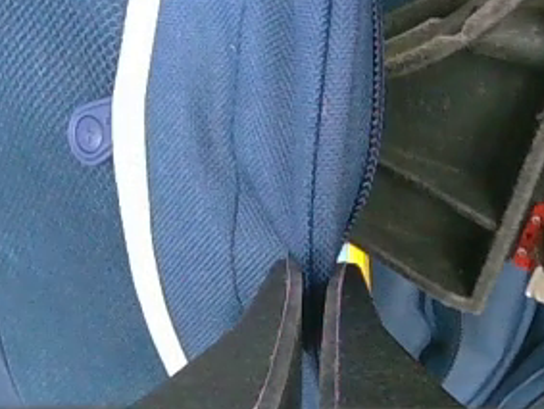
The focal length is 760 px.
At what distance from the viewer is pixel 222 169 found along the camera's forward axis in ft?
0.51

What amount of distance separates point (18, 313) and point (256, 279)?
88 mm

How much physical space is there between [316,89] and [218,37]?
0.087 ft

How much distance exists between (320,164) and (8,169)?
3.50 inches

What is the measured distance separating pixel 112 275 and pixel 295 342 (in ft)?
0.31

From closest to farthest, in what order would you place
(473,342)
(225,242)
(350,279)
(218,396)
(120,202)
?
1. (218,396)
2. (350,279)
3. (225,242)
4. (120,202)
5. (473,342)

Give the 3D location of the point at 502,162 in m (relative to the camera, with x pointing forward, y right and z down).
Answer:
(0.161, 0.051, -0.009)

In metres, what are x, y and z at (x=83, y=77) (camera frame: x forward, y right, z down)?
(0.170, -0.041, -0.028)

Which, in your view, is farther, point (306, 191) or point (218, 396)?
point (306, 191)

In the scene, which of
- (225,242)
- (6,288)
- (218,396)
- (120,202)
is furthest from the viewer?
(6,288)

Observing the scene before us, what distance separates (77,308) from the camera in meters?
0.20

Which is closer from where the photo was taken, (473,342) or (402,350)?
(402,350)

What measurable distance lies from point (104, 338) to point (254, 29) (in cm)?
9.6

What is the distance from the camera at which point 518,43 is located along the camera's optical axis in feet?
0.46

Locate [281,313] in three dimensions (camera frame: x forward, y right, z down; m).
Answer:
(0.114, 0.002, 0.016)

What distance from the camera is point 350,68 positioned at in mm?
134

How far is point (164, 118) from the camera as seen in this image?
159 millimetres

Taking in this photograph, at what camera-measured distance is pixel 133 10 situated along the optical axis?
159mm

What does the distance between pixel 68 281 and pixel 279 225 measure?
0.08m

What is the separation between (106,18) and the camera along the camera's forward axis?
16.3 centimetres

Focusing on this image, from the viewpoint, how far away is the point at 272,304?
11.9cm

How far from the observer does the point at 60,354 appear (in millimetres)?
210

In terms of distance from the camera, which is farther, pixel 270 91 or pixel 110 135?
pixel 110 135
